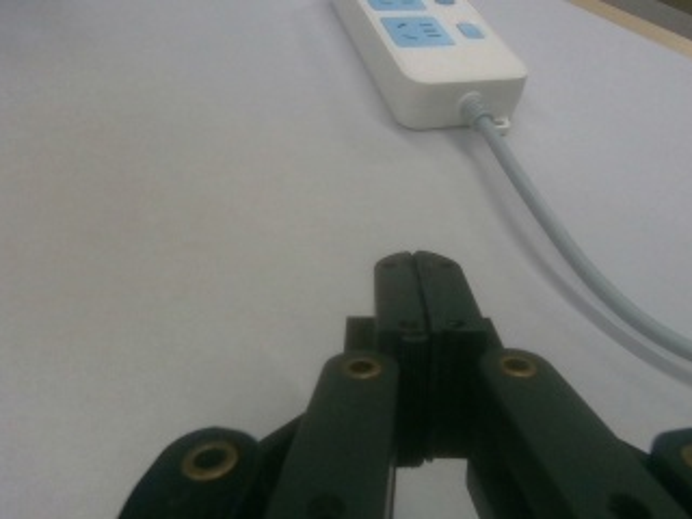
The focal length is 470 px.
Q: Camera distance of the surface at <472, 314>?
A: 8.5 cm
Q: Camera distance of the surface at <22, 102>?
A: 23.7 cm
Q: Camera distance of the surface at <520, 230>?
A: 20.9 cm
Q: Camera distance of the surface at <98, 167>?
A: 21.4 cm
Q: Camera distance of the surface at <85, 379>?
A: 15.4 cm
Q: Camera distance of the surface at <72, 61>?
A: 26.3 cm
